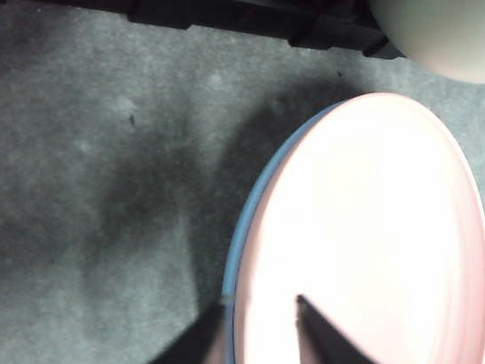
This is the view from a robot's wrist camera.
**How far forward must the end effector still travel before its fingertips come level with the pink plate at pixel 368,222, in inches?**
4.2 in or so.

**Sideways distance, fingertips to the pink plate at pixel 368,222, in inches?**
Approximately 2.3 in to the right.

